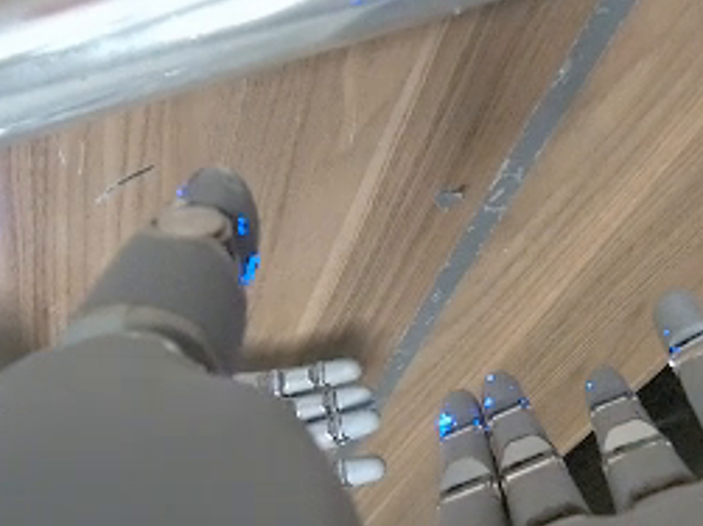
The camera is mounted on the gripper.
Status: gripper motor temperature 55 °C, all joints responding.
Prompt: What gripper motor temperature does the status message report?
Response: 55 °C

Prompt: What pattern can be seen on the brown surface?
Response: Streaky wood grain

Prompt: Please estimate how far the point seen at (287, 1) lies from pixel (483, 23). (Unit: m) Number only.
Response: 0.100

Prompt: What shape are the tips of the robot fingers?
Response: The fingertips are rounded.

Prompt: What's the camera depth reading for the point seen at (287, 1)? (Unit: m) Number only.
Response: 0.260

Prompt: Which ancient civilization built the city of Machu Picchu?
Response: The Inca

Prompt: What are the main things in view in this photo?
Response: Robot hands, a wooden surface, a grey strip and a shiny metallic object

